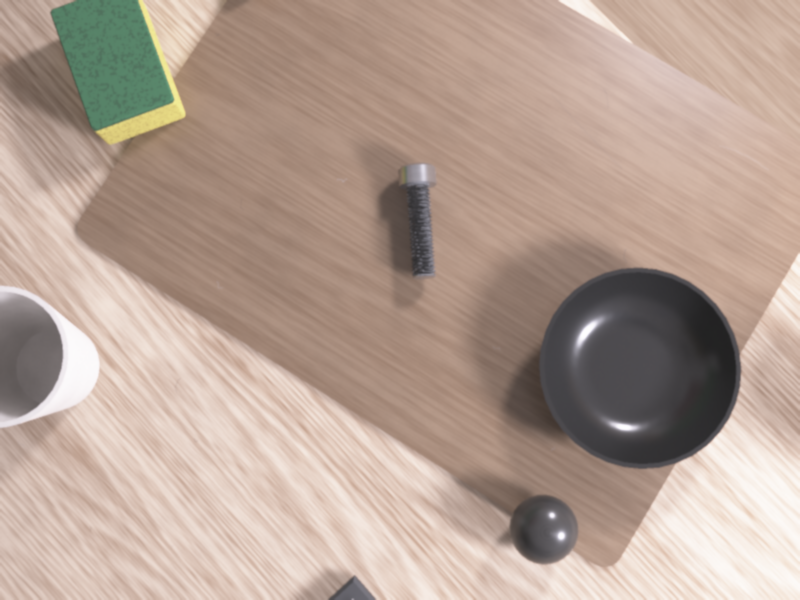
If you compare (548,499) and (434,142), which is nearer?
(548,499)

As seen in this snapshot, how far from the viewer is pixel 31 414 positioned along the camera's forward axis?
22.80 inches

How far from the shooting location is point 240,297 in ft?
2.24

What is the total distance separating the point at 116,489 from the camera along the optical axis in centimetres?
67.0

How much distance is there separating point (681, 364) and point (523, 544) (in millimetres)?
158

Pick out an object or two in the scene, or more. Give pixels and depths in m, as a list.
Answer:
- ball (543, 529): 0.620 m
- sponge (117, 67): 0.664 m

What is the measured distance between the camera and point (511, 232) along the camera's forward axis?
687 mm

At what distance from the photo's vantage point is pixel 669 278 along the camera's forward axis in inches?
25.59

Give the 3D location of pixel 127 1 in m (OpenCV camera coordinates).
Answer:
(-0.177, -0.194, 0.670)

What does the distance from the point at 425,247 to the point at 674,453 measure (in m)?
0.20

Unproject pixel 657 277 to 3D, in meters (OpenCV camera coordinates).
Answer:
(0.163, -0.014, 0.653)

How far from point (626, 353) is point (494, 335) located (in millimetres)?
87

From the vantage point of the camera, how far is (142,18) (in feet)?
2.19

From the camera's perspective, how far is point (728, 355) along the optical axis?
648 mm

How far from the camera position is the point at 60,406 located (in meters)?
0.62

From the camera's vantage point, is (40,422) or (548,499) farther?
(40,422)

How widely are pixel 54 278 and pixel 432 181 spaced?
26.0 cm
